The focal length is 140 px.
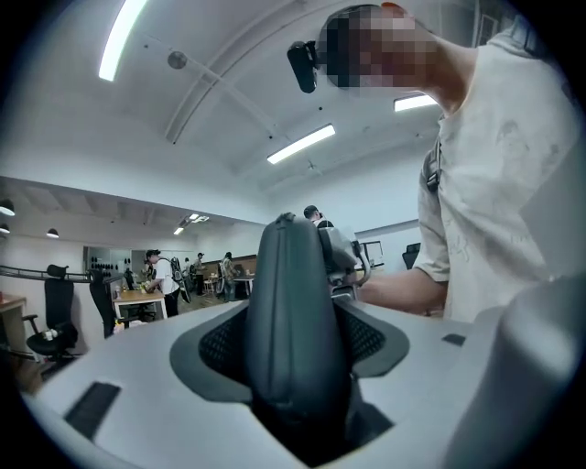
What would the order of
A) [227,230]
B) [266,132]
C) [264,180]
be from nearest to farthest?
[266,132] < [264,180] < [227,230]

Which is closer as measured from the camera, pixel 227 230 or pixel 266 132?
pixel 266 132

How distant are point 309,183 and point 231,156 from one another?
2.042 m

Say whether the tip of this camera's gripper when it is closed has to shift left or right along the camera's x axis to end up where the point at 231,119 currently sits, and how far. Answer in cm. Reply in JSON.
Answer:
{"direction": "left", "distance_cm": 103.8}

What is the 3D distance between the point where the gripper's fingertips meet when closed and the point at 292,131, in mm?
2941

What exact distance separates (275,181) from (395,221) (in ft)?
10.026

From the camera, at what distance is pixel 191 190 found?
2.147 meters

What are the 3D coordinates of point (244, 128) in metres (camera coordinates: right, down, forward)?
(-0.869, -1.907, 2.104)

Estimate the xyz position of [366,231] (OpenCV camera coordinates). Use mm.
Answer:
(1680, -30, 2861)

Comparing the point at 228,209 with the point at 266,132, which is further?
the point at 228,209

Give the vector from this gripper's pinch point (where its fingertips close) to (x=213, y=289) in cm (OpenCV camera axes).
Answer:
(-300.5, 216.3, 458.7)

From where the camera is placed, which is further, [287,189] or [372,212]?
[287,189]

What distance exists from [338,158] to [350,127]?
823 mm

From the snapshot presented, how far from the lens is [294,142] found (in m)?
1.942

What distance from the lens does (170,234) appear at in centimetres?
453.9

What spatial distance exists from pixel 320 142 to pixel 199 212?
280.5 centimetres

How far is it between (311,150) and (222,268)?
4097 millimetres

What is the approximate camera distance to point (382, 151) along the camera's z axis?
8.607 ft

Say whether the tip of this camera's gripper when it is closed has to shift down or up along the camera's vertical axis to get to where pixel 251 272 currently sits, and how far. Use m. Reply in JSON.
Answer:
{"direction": "down", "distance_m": 1.293}

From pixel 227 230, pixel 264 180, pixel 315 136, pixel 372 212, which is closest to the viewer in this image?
pixel 315 136

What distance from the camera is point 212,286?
4.659 meters

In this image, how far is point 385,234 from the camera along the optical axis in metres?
2.669

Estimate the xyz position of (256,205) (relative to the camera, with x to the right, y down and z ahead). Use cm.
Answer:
(-92.6, -72.3, 358.9)

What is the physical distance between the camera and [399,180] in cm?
246.4

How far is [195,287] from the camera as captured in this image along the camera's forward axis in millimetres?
4751

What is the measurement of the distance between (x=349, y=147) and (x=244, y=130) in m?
2.255

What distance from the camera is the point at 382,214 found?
2.661 m
